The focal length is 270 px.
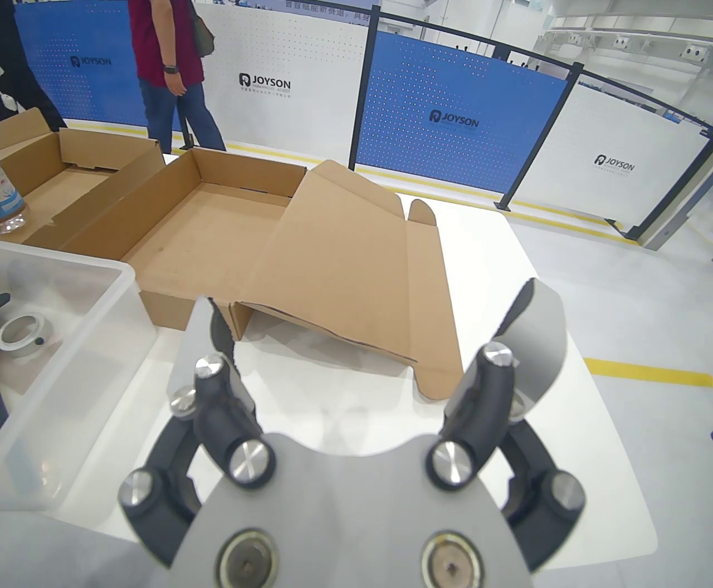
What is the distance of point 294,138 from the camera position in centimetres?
227.8

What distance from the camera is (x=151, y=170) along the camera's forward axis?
1.480ft

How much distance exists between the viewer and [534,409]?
299 millimetres

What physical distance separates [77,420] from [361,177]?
50.4cm

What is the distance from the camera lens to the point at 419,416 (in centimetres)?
27.5

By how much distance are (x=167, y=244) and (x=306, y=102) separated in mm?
2180

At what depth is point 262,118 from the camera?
2.181 meters

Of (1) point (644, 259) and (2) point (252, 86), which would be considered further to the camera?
(1) point (644, 259)

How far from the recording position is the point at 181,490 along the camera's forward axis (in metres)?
0.067

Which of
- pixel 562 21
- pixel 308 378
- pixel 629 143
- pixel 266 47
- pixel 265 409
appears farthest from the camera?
pixel 562 21

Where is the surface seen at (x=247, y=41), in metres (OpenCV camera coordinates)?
(-0.777, -1.735, 1.801)

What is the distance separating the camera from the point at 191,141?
2.318m

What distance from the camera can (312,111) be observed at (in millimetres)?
2109

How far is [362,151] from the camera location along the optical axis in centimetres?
230.3

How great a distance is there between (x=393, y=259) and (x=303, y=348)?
19.2 centimetres

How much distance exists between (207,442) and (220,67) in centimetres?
269.7

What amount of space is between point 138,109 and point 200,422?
10.454ft

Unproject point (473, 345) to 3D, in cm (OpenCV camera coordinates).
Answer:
(15.5, 8.2, 34.8)

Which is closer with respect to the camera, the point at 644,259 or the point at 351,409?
the point at 351,409

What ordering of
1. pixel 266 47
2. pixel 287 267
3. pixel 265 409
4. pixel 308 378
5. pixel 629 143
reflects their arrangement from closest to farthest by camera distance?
pixel 265 409, pixel 308 378, pixel 287 267, pixel 266 47, pixel 629 143

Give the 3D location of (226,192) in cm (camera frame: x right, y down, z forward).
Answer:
(-24.1, -16.8, 49.0)

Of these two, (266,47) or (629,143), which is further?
(629,143)

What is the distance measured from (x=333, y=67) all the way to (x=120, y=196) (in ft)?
6.852
